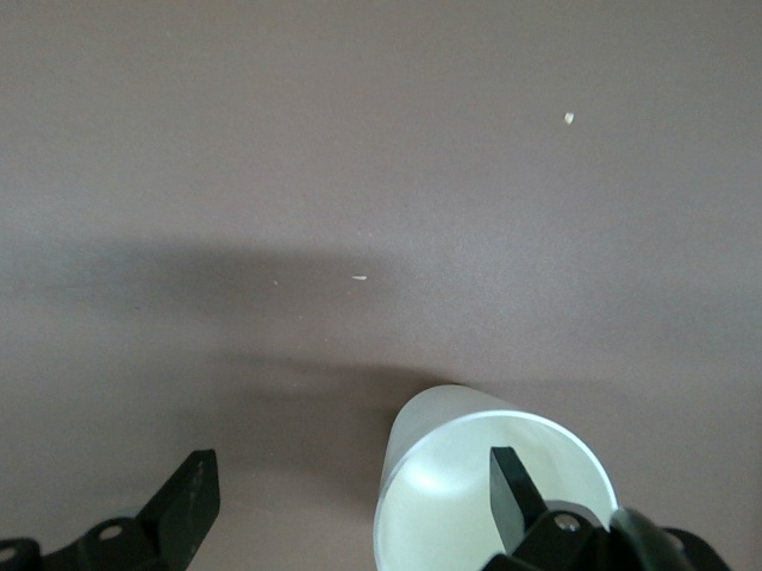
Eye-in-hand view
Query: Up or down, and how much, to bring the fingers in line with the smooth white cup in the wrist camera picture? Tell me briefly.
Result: 4.8 cm down relative to the gripper axis.
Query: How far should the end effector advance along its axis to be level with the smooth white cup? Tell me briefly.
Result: 3.1 cm more.
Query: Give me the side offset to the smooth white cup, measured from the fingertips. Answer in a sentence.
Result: My estimate is 3.4 cm to the right.
